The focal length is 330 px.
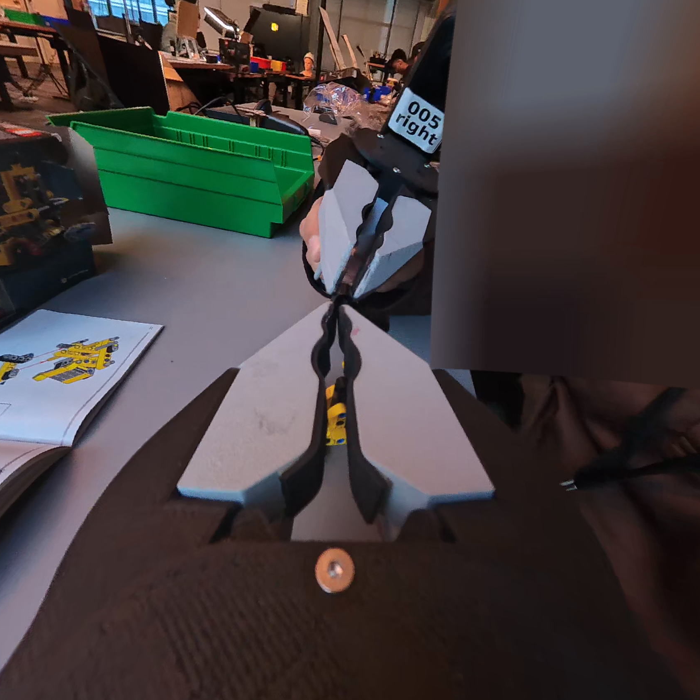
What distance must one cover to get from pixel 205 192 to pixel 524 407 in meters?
0.444

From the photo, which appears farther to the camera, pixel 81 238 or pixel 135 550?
pixel 81 238

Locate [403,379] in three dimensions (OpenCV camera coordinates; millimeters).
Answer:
(14, 8, 93)

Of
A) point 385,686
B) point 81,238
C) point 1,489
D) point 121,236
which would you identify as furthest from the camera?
point 121,236

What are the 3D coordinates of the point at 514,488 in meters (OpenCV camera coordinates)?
(0.032, 0.027, 0.067)

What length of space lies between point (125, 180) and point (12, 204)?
22.6cm

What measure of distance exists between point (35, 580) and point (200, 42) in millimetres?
4746

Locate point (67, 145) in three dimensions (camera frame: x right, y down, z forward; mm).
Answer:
(-242, -175, 269)

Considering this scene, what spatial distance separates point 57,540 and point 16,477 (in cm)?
3.6

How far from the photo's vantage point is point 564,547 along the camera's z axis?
0.059 metres

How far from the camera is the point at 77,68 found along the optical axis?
7.633 feet

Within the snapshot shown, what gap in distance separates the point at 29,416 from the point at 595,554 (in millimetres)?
268

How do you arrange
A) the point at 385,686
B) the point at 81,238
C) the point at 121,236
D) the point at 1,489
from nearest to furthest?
the point at 385,686 < the point at 1,489 < the point at 81,238 < the point at 121,236

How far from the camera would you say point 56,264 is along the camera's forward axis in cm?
27.6

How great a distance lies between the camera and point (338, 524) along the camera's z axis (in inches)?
7.32

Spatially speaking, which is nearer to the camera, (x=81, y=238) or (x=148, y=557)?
(x=148, y=557)

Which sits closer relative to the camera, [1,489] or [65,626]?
[65,626]

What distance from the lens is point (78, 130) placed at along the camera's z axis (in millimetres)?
381

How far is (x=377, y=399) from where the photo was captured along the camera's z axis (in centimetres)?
8.6

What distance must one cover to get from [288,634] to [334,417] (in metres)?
0.170

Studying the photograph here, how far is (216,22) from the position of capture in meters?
3.000

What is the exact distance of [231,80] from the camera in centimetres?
336.5

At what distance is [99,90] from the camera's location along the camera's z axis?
2.028 metres
